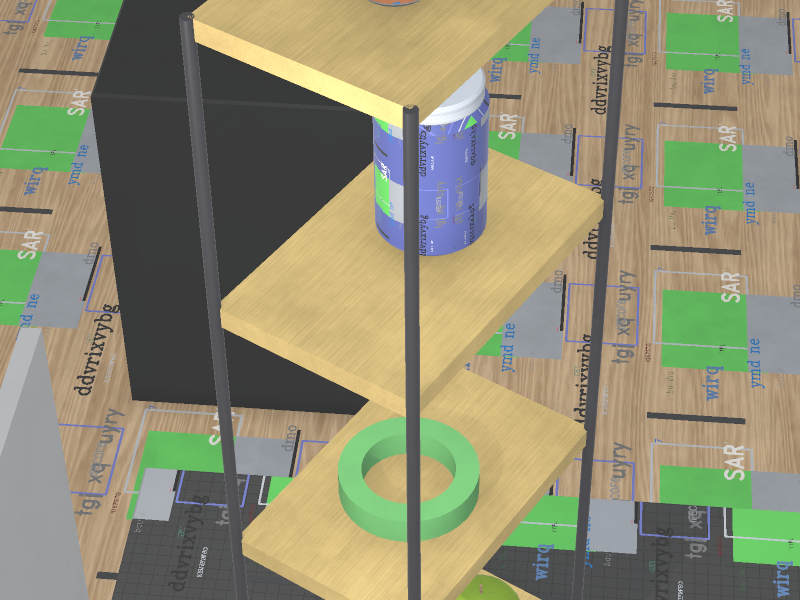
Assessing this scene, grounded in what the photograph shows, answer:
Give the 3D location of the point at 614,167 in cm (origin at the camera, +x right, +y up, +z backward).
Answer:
(15.8, 9.8, -155.9)

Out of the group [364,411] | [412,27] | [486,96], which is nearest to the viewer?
[412,27]

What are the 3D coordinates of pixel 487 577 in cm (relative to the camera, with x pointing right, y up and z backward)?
(7.8, -24.7, -187.5)

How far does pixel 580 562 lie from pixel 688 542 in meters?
0.187

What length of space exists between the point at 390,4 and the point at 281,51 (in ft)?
0.261

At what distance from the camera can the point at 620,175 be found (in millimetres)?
3752

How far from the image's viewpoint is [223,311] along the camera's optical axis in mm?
1496

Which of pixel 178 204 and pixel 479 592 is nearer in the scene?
pixel 479 592

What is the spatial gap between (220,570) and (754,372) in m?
1.585

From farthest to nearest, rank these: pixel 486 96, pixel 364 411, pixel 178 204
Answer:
1. pixel 178 204
2. pixel 364 411
3. pixel 486 96

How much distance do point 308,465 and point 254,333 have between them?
264mm

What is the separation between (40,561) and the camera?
2038mm

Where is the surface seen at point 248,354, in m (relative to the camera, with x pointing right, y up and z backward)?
(-0.234, -0.084, -3.253)

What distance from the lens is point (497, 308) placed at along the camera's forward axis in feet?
4.906

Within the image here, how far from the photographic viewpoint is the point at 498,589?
186.0 centimetres

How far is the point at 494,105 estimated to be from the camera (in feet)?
12.806

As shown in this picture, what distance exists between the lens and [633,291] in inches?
138.99

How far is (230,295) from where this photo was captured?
1.508 m

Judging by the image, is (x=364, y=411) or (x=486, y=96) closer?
(x=486, y=96)

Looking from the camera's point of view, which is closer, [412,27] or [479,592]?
[412,27]

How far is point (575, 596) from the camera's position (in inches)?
74.75

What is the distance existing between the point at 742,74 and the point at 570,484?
1098 millimetres

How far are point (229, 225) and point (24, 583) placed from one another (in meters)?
1.161
